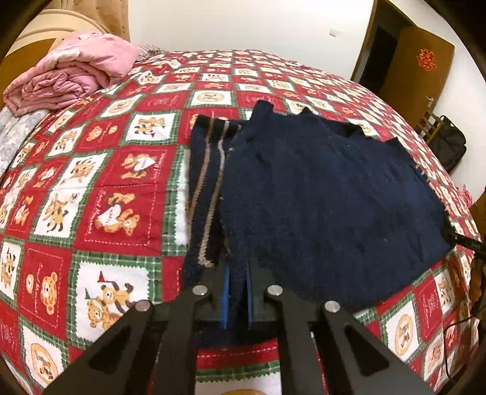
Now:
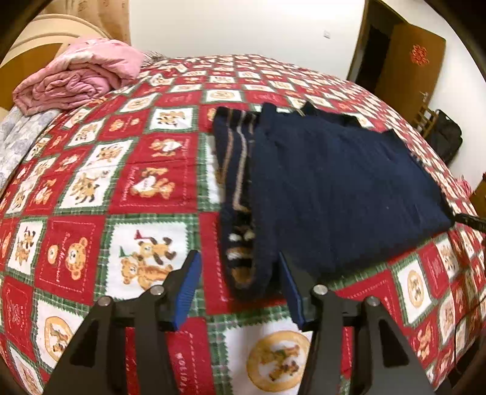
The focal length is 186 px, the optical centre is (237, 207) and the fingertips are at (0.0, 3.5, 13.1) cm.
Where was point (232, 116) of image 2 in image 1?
[213, 128]
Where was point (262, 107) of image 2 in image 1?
[253, 112]
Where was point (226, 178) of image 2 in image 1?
[196, 211]
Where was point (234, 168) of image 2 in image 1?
[206, 198]
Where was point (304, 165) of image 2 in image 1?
[289, 185]
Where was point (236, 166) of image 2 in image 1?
[210, 195]
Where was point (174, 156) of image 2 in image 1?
[144, 178]
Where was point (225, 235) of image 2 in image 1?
[189, 287]
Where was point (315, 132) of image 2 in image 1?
[308, 143]
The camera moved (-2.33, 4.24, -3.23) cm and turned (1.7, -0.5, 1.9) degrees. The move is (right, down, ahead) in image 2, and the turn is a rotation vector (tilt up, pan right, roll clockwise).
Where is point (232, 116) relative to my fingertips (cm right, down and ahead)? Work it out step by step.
Match in image 1: (213, 128)
Lens distortion: small
Without the rotation = (213, 128) rotated by (-1.7, 0.5, -1.9) degrees = (212, 135)
Disparity in x = 212 - 232 = -20 px
Pixels from centre = 212 - 237 = -25 px
Depth = (focal length * move right - pixels from centre * move ahead) / disparity = (186 * (-2.33) - (-25) * (-3.23)) / (-20) = (-433.38 - 80.75) / (-20) = -514.13 / (-20) = 25.7 cm
Right of the camera ≈ -0.8 cm
Down from the camera ≈ -13.6 cm
Offset = (right, down, depth) - fingertips = (-0.8, -13.6, 25.7) - (0.0, 3.5, 13.1) = (-0.8, -17.1, 12.6) cm
Between the fingers? no
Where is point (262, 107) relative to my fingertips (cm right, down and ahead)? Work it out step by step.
Match in image 1: (253, 112)
Lens distortion: too large to triangulate
Depth by eye ≈ 26.3 cm
Right of the camera ≈ 3.9 cm
Down from the camera ≈ -15.8 cm
Offset = (right, down, depth) - fingertips = (3.9, -15.8, 26.3) - (0.0, 3.5, 13.1) = (3.9, -19.3, 13.2) cm
Between the fingers? no
